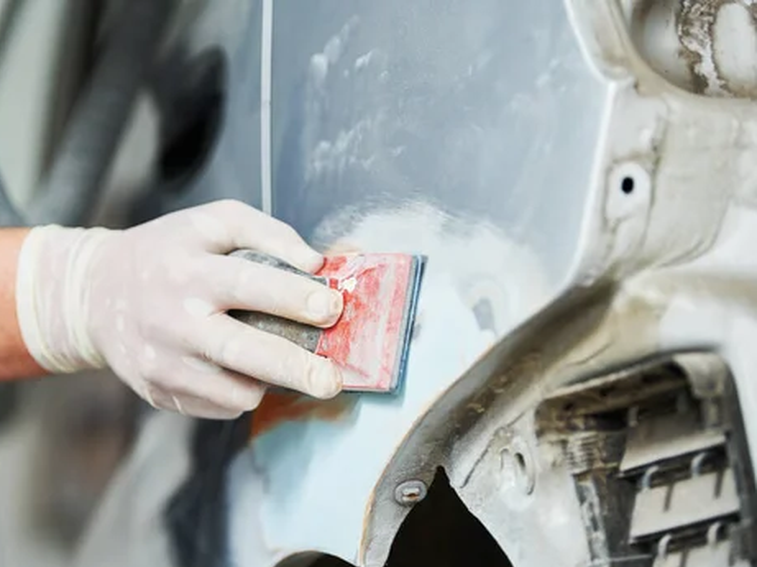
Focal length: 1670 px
What's the camera depth reading for the white latex glove at (178, 306)?
1. 202.8 centimeters 2. 101.9 centimeters
Answer: 2
How wide is the sanding block at (360, 318) where the fingers would close on it?
1. 7.8 centimeters 2. 13.7 centimeters
Answer: 1
For this image, determine the depth of the sanding block at (360, 318).
1. 48.3 centimeters 2. 94.6 centimeters
Answer: 2
